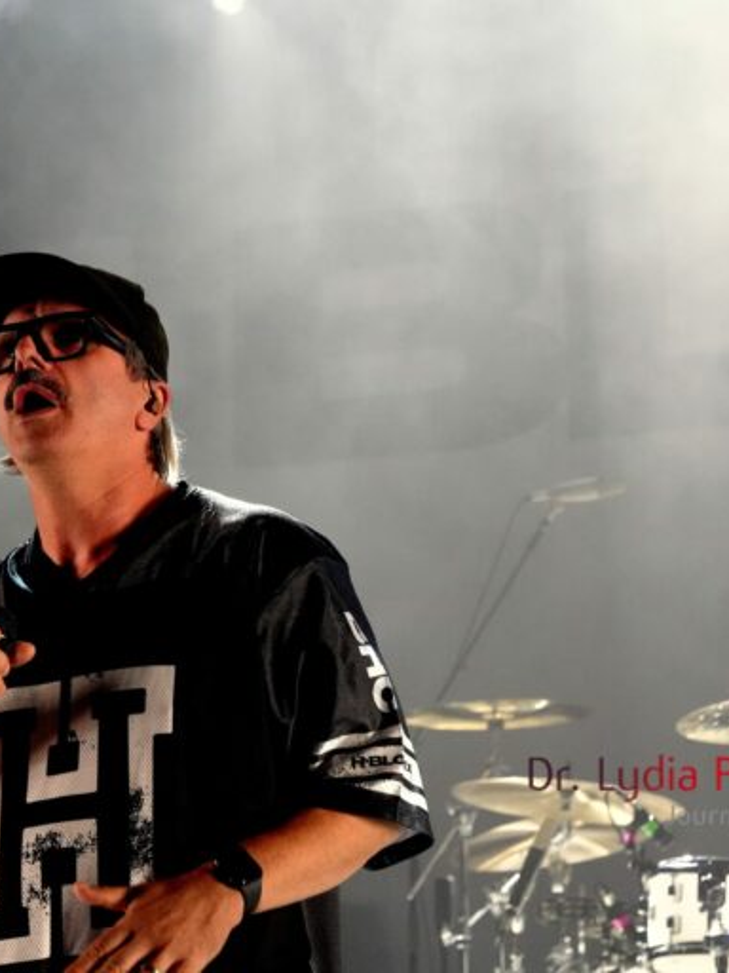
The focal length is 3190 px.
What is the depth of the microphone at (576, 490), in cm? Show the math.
Opposite edges: (528, 499), (623, 484)
True span across the line of sight ≈ 21.6 cm
Apparent span = √((623 − 528)² + (499 − 484)²) = 96 px
Distance from the camera = focal length × true span ÷ apparent span = 3190 × 21.6 ÷ 96 = 717.8 cm
